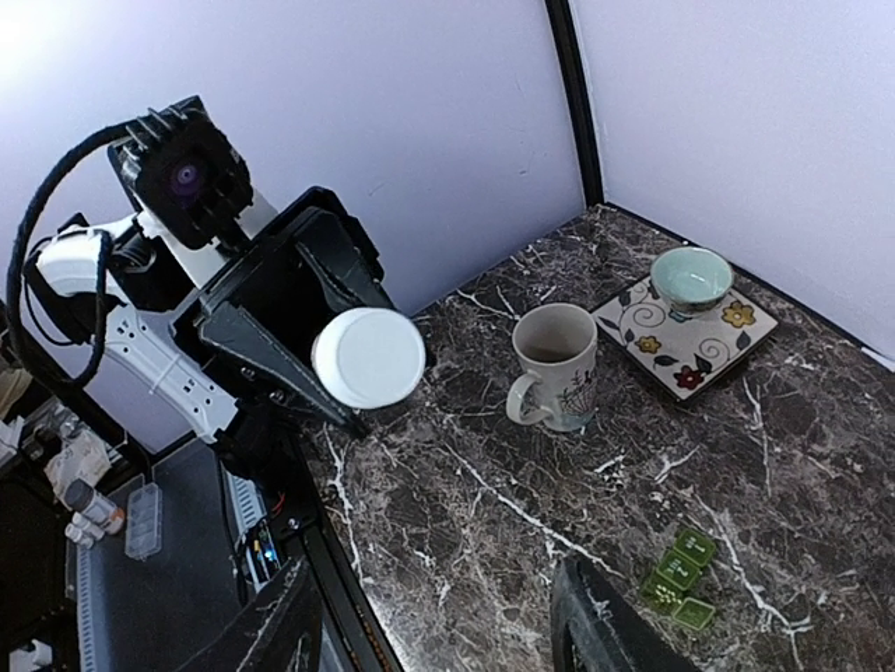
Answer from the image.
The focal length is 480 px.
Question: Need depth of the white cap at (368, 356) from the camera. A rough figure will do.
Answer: 14 cm

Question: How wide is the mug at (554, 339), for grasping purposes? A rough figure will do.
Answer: 8 cm

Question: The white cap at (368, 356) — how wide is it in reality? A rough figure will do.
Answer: 3 cm

